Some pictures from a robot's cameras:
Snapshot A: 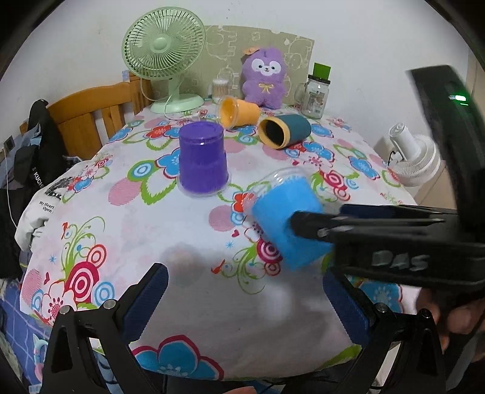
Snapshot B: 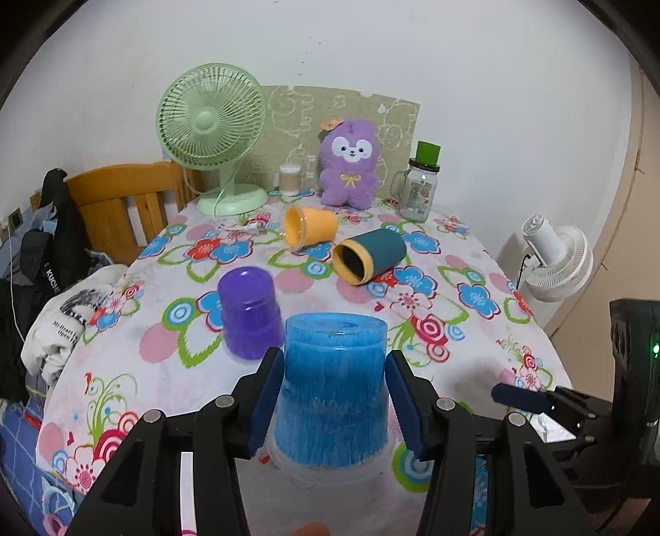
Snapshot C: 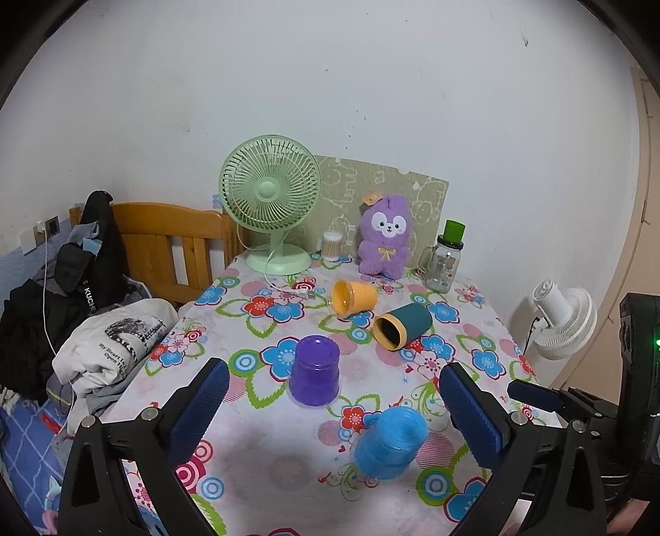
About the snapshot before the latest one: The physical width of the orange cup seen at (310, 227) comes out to 6.2 cm.
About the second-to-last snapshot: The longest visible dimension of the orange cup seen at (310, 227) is 9.3 cm.
